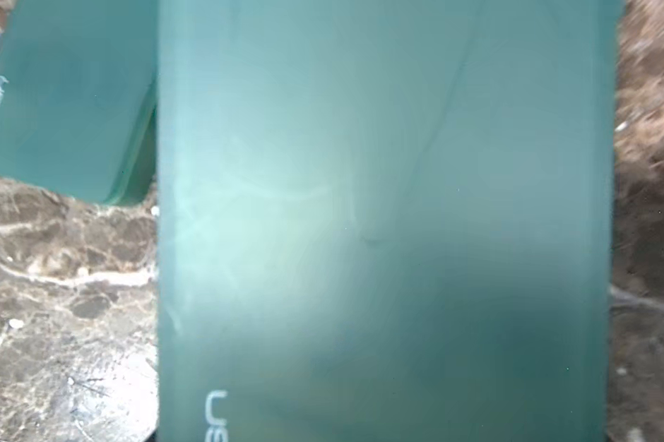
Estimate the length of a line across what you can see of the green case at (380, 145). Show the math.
Actual size: about 6.5 cm
Edge pixels: (159, 144), (611, 147)
Size in pixels = sqrt((611 - 159)^2 + (147 - 144)^2) = 452 px
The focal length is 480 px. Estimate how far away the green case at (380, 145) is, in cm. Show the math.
Distance = focal length * actual size / size in pixels = 480 * 6.5 / 452 = 6.9 cm
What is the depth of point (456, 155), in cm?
6.8
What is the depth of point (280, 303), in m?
0.065
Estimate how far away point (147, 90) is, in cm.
18.4
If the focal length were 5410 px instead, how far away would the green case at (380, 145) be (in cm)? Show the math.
Distance = focal length * actual size / size in pixels = 5410 * 6.5 / 452 = 77.8 cm
